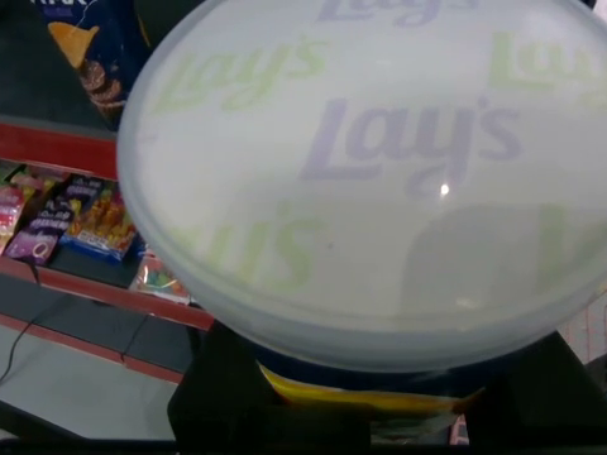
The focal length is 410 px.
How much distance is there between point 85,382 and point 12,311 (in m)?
0.333

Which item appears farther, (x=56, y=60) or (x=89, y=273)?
(x=89, y=273)

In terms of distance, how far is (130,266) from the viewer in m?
0.823

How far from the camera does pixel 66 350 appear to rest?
1.266m

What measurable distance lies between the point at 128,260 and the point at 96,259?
0.229 ft

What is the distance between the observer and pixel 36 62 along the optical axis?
0.515 metres

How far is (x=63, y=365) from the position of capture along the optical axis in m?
1.247

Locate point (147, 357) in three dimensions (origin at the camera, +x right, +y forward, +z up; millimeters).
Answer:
(-422, 1155, -352)

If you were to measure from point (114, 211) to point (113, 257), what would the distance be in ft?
0.358

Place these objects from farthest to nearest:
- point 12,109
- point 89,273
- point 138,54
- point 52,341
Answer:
point 52,341 > point 89,273 > point 12,109 > point 138,54

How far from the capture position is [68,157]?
427 millimetres

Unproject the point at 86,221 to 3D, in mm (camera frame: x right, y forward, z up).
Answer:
(-440, 876, 11)

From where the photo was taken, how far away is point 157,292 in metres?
0.778

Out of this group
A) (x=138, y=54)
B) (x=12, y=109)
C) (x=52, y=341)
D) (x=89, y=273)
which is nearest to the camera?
(x=138, y=54)

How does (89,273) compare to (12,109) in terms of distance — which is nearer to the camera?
(12,109)

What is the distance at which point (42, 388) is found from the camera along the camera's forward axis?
1.225 metres

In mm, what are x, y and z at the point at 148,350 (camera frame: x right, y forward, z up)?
(-421, 1162, -337)

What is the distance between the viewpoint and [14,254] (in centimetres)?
88.7

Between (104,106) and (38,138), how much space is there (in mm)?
120

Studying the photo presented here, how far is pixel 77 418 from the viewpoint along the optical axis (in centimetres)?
116.7

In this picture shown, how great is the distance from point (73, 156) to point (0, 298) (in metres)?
1.193

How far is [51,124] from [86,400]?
1.018m
